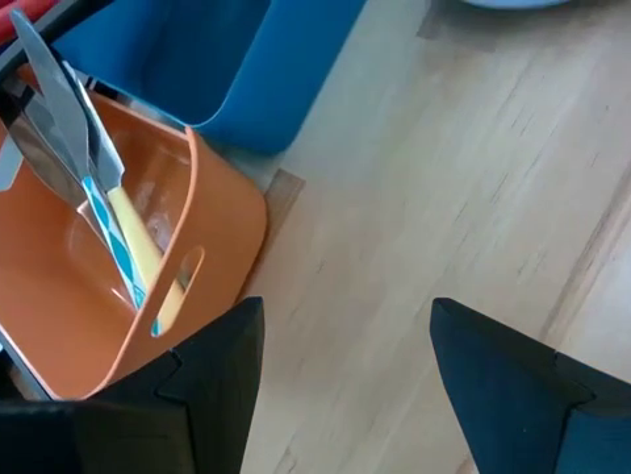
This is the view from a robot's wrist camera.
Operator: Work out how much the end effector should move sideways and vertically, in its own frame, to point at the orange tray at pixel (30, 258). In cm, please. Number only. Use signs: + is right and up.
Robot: -21.8, -6.4
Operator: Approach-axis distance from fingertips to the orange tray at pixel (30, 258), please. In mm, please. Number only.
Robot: 192
